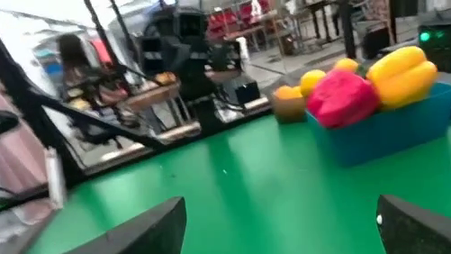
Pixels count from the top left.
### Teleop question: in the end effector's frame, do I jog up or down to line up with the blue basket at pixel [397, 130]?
down

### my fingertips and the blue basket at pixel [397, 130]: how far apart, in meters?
about 0.373 meters

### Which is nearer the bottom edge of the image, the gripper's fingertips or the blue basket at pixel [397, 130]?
the gripper's fingertips

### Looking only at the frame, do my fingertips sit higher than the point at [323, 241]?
yes

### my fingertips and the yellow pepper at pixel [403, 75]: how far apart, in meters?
about 0.361 meters

